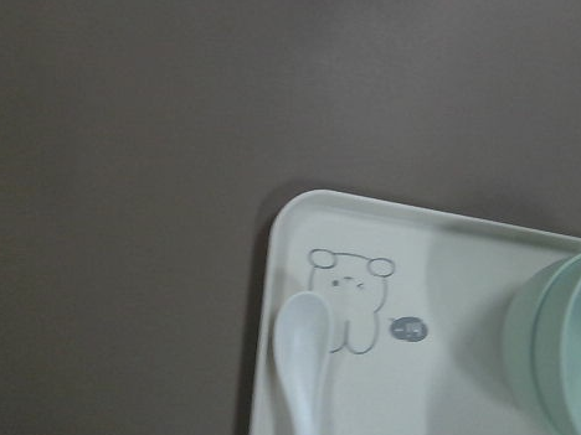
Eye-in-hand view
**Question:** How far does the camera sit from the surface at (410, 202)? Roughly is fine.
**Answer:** 39 centimetres.

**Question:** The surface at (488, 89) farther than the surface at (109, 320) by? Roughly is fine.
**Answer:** 10 centimetres.

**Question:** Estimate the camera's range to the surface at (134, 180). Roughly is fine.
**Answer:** 33 centimetres.

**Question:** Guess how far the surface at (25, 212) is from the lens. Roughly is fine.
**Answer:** 31 centimetres.

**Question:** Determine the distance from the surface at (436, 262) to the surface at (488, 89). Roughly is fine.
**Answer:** 13 centimetres.

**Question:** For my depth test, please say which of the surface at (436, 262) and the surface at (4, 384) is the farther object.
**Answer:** The surface at (436, 262).

